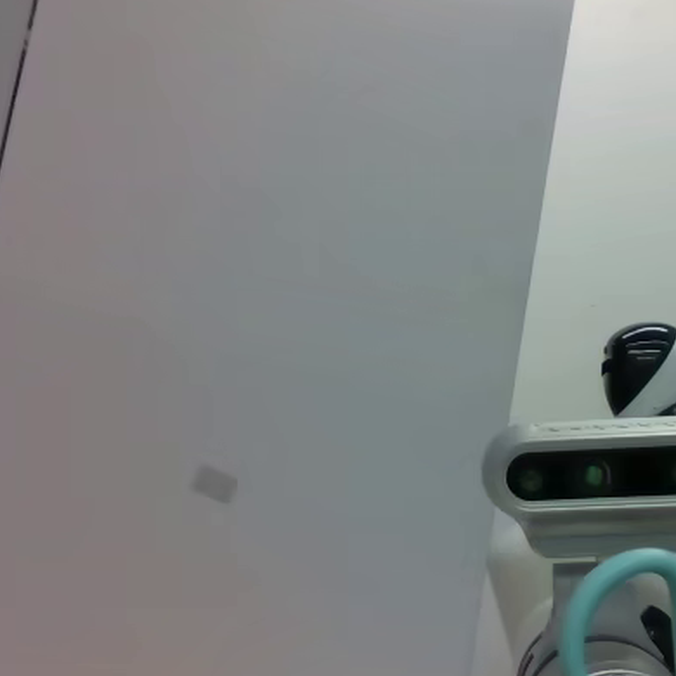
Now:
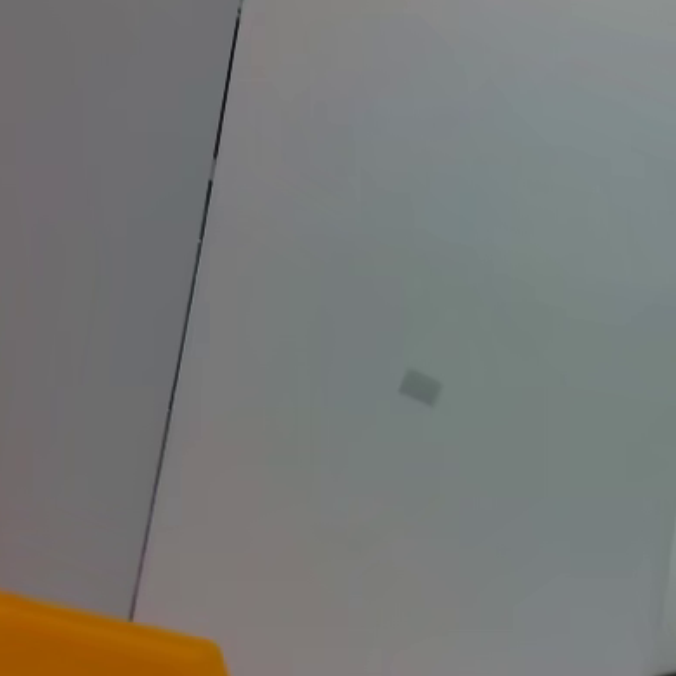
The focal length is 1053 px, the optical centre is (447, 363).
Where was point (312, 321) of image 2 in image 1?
[93, 411]
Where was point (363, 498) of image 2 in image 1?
[145, 606]
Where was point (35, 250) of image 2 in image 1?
out of view
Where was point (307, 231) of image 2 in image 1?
[90, 313]
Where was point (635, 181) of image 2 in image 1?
[441, 274]
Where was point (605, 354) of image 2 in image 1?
[410, 450]
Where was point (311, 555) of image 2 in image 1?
[83, 672]
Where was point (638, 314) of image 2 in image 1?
[444, 410]
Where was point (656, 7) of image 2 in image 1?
[463, 103]
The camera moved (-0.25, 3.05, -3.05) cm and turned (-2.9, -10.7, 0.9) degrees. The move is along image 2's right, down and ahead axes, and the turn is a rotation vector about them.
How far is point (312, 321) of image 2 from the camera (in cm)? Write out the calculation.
Match in image 1: (93, 411)
Lens distortion: small
Corrected for the turn = (93, 411) rotated by (2.9, 10.7, -0.9) degrees = (302, 360)
Parallax in y = 360 - 321 = 39 px
Pixels from centre = 360 - 363 = -3 px
Depth = (focal length · move down - pixels from centre · move ahead) / parallax = (1053 · 3.05 - (-3) · (-3.05)) / 39 = (3211.65 - 9.15) / 39 = 3202.5 / 39 = 82.1 cm
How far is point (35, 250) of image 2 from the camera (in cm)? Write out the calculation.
Match in image 1: out of view, so can't triangulate
Depth ≈ 65.4 cm
